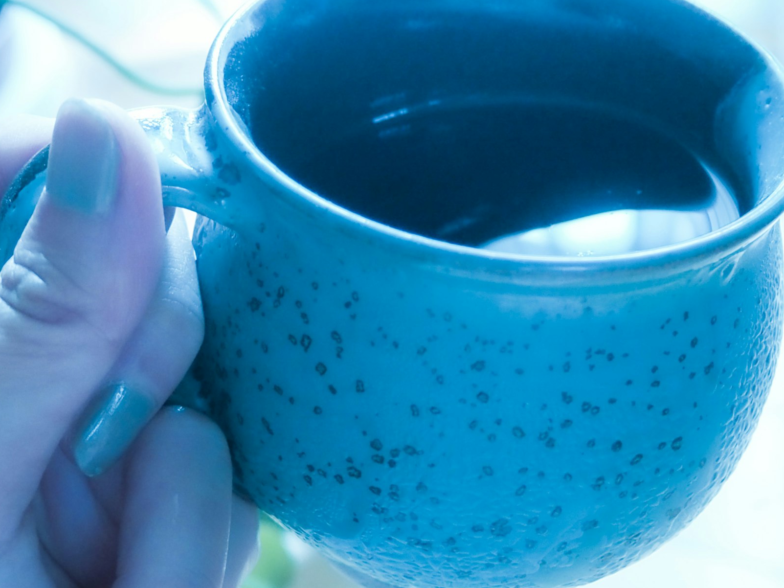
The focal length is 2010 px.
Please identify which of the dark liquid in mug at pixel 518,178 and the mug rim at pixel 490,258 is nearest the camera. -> The mug rim
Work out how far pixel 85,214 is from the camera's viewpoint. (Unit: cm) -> Roughly 29.9 cm
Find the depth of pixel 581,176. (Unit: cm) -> Roughly 33.9 cm
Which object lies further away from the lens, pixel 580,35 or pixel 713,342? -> Pixel 580,35
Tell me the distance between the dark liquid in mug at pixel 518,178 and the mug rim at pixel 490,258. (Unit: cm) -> Roughly 7.1 cm
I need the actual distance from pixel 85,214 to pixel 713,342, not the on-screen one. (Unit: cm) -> Roughly 9.4 cm
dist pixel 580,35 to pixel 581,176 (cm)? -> Roughly 2.4 cm
